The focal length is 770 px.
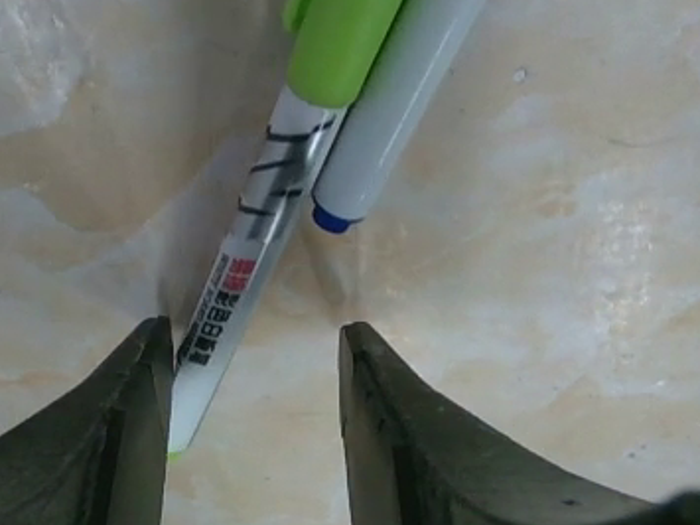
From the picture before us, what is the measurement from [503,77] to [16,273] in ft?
0.30

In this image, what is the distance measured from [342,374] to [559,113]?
0.06 m

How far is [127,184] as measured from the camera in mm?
127

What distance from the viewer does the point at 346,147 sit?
11.8cm

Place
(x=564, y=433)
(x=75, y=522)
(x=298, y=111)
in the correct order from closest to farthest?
(x=75, y=522) < (x=298, y=111) < (x=564, y=433)

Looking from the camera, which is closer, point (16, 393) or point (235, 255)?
point (235, 255)

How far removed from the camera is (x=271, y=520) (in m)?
0.21

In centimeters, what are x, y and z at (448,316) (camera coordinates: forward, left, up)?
(15.8, -1.9, -1.1)

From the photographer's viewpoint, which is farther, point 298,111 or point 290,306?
point 290,306

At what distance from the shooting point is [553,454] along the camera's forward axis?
0.20 m

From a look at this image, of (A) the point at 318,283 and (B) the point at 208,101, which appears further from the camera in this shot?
(A) the point at 318,283

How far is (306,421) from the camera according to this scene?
7.11 inches

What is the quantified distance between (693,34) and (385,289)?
0.219 ft

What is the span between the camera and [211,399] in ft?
0.51

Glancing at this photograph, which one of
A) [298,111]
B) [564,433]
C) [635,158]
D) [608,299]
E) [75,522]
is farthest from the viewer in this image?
[564,433]

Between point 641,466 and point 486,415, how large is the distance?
0.163 feet

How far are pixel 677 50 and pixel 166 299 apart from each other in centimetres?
9.7

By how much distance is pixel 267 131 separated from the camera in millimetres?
115

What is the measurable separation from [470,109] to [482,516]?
0.07m

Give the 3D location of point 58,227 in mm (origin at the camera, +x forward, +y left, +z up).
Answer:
(133, 52, 6)

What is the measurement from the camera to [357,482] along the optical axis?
0.12 meters

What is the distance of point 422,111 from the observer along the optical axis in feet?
0.38

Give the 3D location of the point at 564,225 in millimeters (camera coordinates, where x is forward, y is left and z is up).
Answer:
(144, -38, 7)
